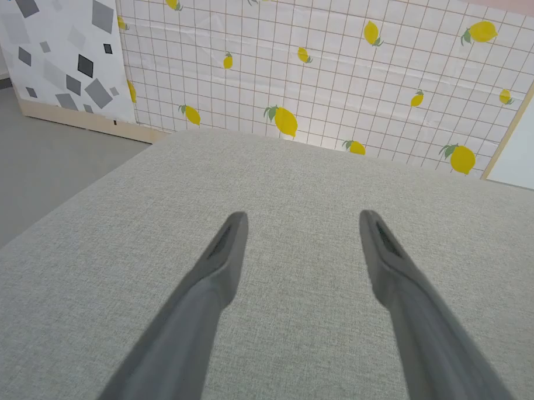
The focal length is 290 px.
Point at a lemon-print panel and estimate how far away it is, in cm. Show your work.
Location: (329, 75)
Endpoints: (134, 88), (531, 88)
Apparent span = 531 - 134 = 397 px
Physical span ≈ 122.9 cm
Distance from the camera = focal length · physical span / apparent span = 290 · 122.9 / 397 = 89.8 cm
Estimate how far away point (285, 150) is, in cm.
42.7
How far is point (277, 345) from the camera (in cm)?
18.7
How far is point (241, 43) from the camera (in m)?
0.844
